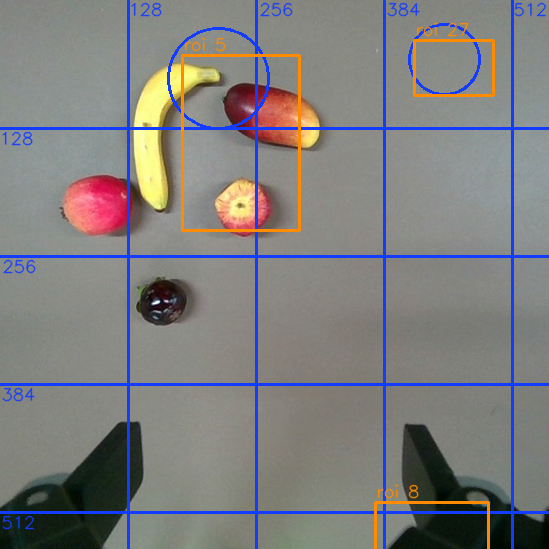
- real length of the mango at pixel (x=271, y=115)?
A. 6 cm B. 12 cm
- B. 12 cm
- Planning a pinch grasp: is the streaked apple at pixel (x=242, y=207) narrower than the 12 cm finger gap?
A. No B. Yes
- B. Yes
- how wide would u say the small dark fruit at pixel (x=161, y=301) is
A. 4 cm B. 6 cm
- B. 6 cm
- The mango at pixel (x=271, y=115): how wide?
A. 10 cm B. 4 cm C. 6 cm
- C. 6 cm
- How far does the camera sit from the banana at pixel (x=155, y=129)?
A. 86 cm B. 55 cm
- B. 55 cm
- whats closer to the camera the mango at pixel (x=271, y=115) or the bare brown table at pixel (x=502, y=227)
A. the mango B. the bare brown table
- A. the mango
